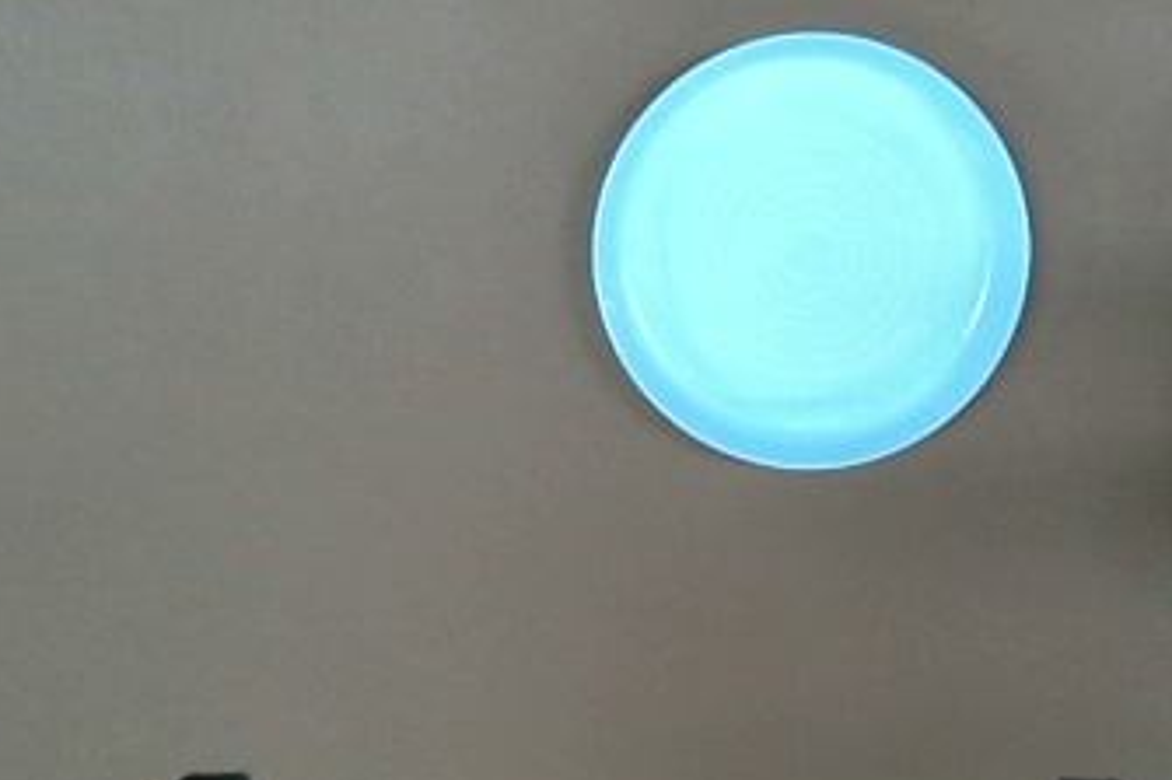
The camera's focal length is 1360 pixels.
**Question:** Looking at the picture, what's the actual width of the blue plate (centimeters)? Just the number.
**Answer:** 18.6

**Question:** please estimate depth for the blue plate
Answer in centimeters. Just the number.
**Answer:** 58.9

